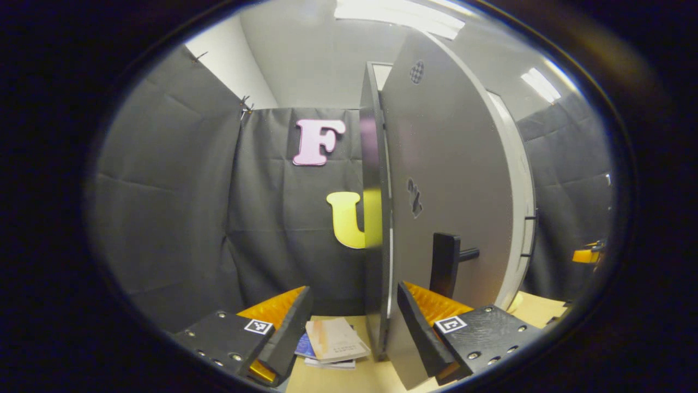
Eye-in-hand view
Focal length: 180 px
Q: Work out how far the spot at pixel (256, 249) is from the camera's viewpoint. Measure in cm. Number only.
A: 72.5
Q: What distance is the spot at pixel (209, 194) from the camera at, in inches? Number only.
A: 23.8
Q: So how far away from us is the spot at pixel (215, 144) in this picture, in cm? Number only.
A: 65.0
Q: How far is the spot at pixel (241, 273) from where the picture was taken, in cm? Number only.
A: 67.1
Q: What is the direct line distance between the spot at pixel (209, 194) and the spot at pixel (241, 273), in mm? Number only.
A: 455
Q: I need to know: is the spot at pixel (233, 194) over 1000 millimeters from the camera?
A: no
